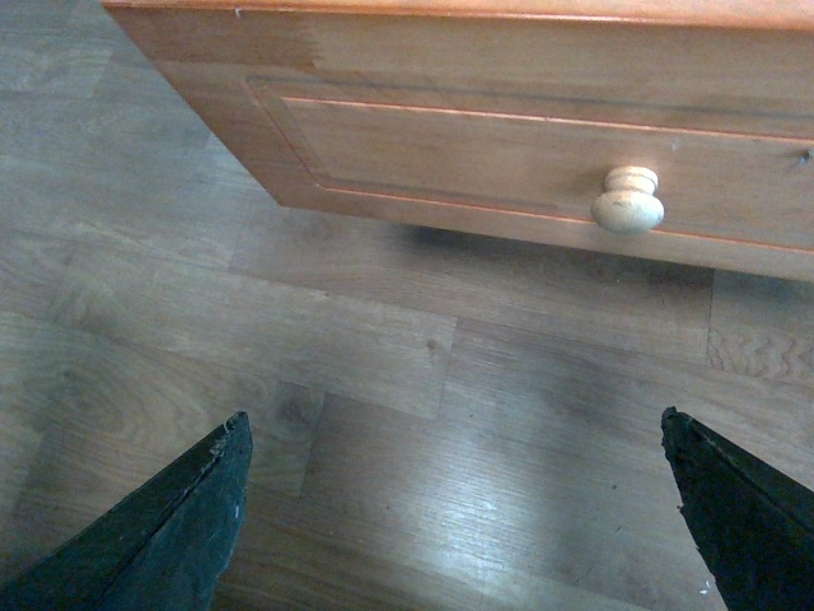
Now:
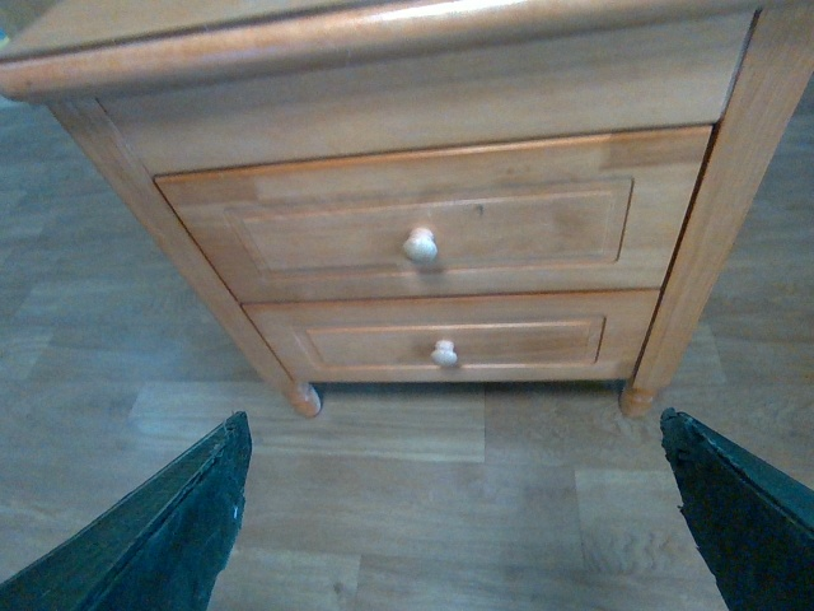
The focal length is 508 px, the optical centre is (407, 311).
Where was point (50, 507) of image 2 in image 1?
[133, 233]
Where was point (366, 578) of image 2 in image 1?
[461, 340]
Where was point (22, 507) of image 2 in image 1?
[107, 229]
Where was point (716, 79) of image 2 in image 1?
out of view
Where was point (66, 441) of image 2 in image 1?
[142, 168]
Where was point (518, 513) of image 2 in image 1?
[638, 299]
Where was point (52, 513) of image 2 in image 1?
[137, 239]
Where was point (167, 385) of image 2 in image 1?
hidden
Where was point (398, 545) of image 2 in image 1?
[498, 313]
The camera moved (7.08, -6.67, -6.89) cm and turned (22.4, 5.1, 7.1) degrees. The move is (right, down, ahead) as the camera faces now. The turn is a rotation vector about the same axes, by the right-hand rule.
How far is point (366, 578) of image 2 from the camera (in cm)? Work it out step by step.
Same point in image 1: (461, 340)
Lens distortion: small
Corrected for the turn = (461, 340) rotated by (-22.4, -5.1, -7.1) degrees = (435, 549)
Shift in x = 435 - 366 = 69 px
Pixels from centre = 435 - 407 = 28 px
Depth = (focal length * move right - pixels from centre * move ahead) / shift = (508 * 7.08 - 28 * (-6.89)) / 69 = (3596.64 - (-192.92)) / 69 = 3789.56 / 69 = 54.9 cm
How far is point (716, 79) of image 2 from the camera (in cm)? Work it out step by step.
Same point in image 1: out of view, so can't triangulate
Depth ≈ 26.9 cm
